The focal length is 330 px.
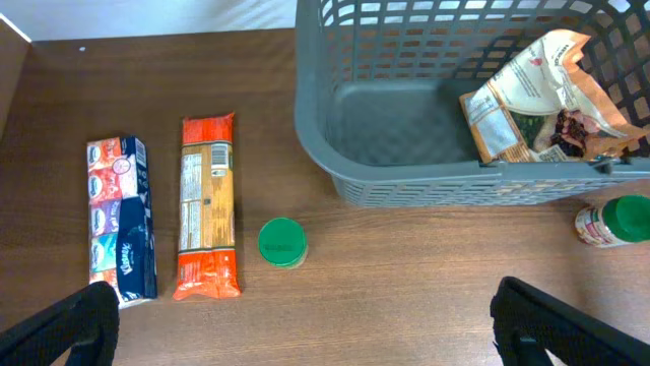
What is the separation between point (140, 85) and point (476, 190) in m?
0.619

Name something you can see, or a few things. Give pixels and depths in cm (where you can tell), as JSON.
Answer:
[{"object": "snack bag", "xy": [538, 97], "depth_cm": 45.4}, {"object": "jar", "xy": [281, 243], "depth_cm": 44.9}, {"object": "tissue pack", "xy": [122, 218], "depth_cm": 49.3}, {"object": "table", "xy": [406, 295], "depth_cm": 50.6}, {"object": "long packet", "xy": [208, 208], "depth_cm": 52.1}, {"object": "basket", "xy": [406, 188]}]

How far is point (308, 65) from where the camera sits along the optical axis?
0.305 meters

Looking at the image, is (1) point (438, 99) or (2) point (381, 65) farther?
(1) point (438, 99)

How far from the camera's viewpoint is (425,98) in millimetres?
583

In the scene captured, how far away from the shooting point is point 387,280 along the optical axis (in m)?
0.513

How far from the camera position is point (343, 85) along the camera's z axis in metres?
0.575

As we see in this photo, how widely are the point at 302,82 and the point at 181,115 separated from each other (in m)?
0.397

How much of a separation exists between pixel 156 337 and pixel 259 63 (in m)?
0.505

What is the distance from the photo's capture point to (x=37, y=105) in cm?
61.7

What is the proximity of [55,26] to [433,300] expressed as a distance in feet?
2.800

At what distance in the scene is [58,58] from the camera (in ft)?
2.138

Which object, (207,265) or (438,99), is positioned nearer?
(207,265)

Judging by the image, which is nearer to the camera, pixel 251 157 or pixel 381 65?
pixel 381 65

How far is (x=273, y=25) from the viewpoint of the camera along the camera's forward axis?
66.8 centimetres

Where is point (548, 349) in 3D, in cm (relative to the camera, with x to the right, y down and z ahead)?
(5.4, 4.0, 7.8)

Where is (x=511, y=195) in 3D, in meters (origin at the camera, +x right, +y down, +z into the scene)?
(0.243, 0.015, 0.428)

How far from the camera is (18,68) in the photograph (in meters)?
0.635
